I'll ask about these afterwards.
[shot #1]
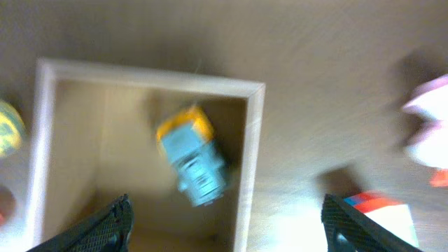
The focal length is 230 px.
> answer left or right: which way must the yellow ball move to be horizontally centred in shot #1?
right
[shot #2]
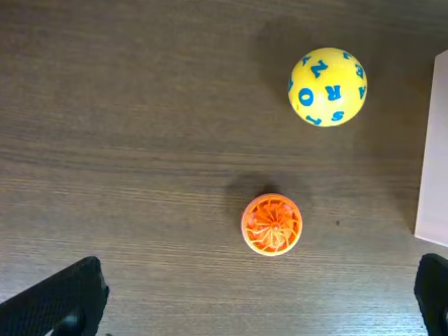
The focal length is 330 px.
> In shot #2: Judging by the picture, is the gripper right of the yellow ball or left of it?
left
